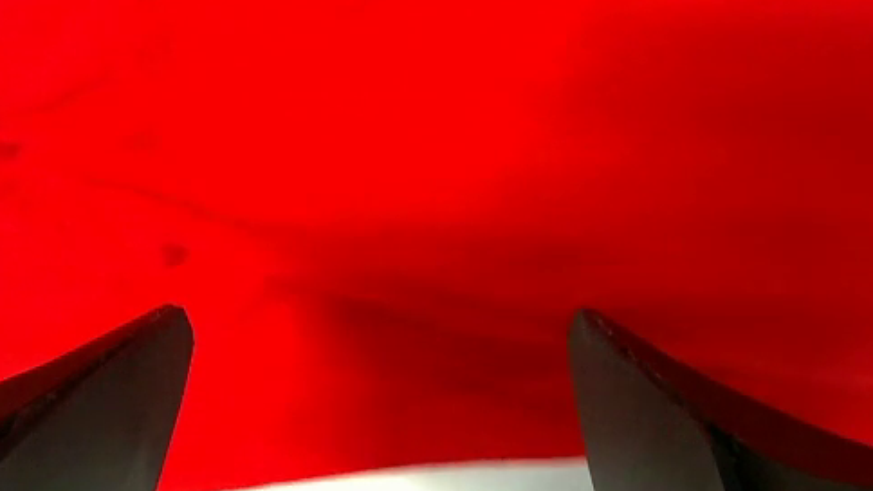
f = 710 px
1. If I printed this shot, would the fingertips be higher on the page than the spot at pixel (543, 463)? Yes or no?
Yes.
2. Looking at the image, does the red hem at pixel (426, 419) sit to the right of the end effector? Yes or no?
Yes.
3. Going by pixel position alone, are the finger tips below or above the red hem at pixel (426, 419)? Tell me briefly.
In the image, the finger tips are above the red hem at pixel (426, 419).
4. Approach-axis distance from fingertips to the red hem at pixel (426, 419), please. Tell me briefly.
The axial distance from the jaws to the red hem at pixel (426, 419) is 6 millimeters.
